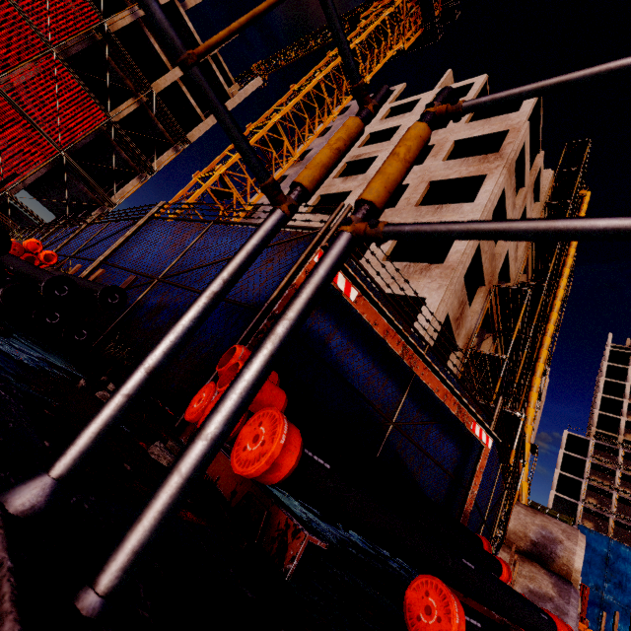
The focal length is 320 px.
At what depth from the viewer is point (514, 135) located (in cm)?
1630

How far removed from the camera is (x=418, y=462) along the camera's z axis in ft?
13.0

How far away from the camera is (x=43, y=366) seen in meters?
1.73

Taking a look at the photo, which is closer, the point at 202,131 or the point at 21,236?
the point at 21,236

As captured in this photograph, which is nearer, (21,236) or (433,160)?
(21,236)

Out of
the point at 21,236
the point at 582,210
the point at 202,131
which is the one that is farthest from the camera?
the point at 202,131

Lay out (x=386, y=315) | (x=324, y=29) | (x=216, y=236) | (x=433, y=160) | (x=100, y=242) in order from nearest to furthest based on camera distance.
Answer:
(x=386, y=315), (x=216, y=236), (x=100, y=242), (x=433, y=160), (x=324, y=29)

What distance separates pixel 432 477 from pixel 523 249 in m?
21.9

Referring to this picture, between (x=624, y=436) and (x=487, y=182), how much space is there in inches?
3113

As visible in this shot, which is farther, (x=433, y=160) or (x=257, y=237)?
(x=433, y=160)

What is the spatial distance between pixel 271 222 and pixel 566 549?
356 inches

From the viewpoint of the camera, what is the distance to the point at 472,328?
49.6 ft

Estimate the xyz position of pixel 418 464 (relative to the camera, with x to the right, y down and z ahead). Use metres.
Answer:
(1.30, 1.88, 3.97)

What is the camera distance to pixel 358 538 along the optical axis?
3.36 meters

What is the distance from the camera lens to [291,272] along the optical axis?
3033mm

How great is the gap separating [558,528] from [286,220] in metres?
9.15

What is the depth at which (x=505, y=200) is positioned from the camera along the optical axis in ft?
52.1

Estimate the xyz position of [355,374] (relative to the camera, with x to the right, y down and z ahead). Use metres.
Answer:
(0.44, 0.64, 3.47)

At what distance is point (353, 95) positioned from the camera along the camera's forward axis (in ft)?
3.31

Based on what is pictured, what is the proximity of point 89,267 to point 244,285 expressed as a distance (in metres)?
3.47

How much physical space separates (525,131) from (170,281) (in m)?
20.2

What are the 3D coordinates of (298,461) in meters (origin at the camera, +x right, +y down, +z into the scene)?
(-0.07, 0.56, 1.20)

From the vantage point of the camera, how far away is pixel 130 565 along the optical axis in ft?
1.42
